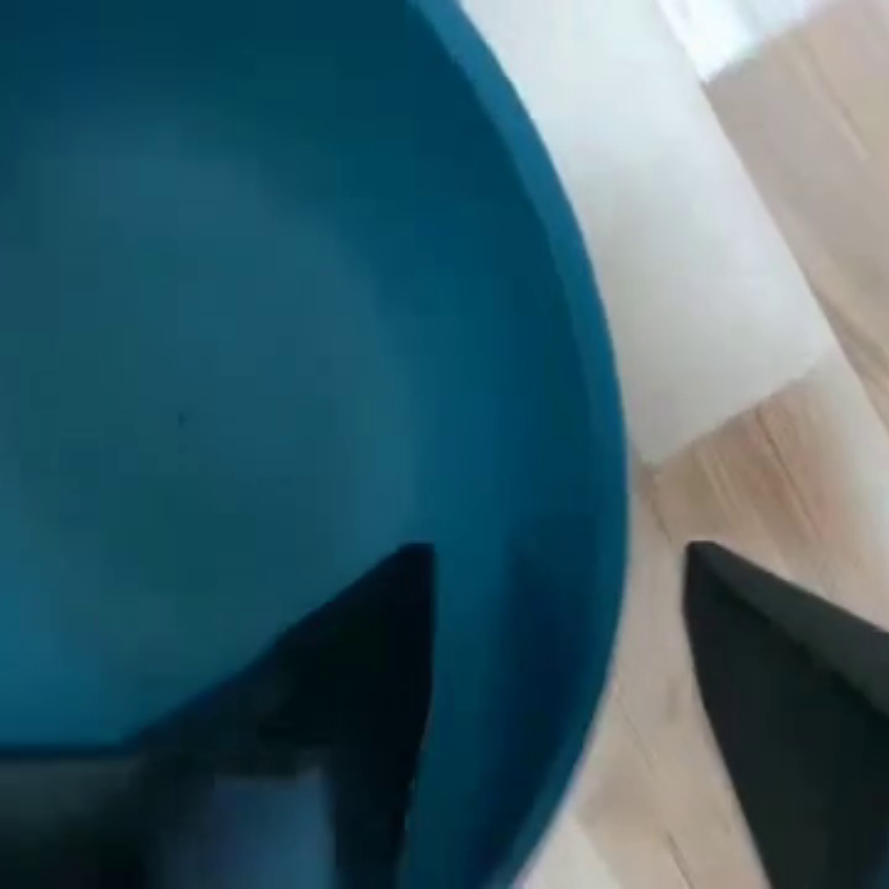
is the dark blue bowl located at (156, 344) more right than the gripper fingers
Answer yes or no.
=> no
